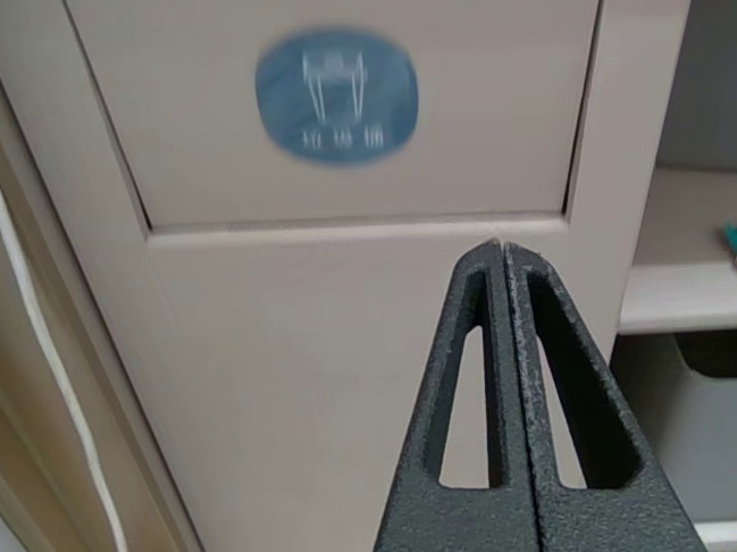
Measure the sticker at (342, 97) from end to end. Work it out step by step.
Real size: about 9.8 cm
Edge pixels: (257, 97), (417, 97)
Size in the image = 417 - 257 = 160 px
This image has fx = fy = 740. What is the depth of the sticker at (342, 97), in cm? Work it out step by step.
Depth = focal length * real size / size in the image = 740 * 9.8 / 160 = 45.3 cm
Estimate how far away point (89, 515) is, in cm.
66.0
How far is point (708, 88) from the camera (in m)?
0.717
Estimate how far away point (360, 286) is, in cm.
56.0
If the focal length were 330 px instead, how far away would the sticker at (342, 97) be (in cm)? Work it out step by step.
Depth = focal length * real size / size in the image = 330 * 9.8 / 160 = 20.2 cm
